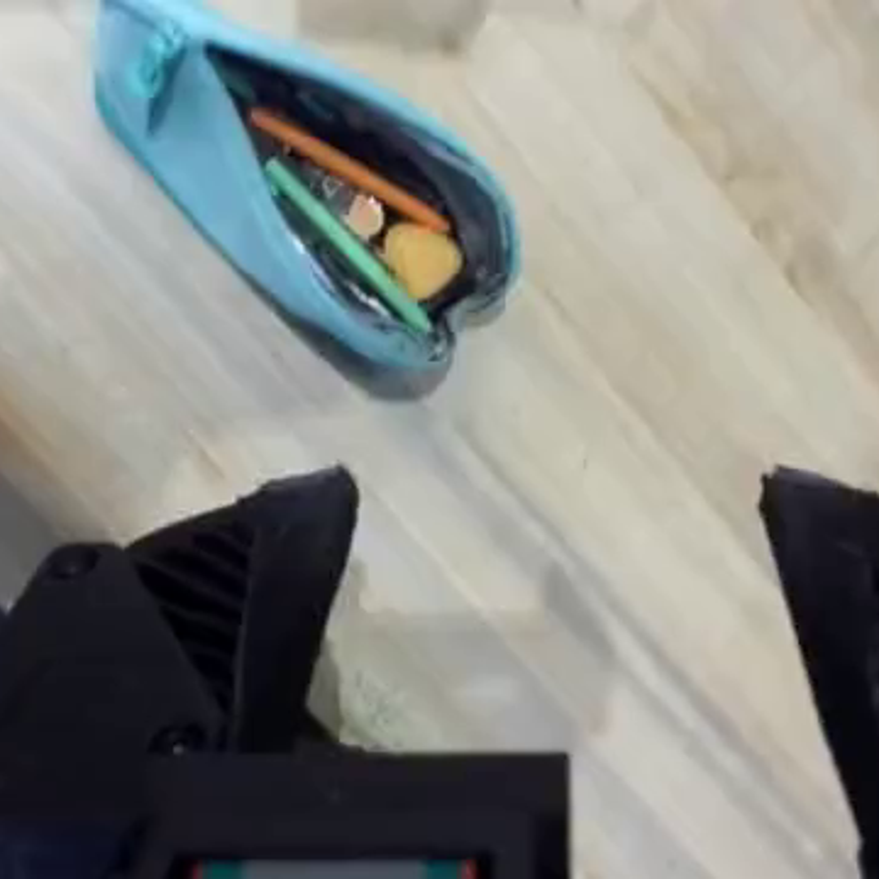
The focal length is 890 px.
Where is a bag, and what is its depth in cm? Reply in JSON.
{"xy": [184, 69], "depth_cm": 38.6}
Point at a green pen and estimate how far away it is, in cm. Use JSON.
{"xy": [406, 308], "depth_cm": 45.4}
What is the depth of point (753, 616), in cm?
54.3
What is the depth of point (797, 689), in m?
0.55
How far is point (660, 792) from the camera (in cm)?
51.8
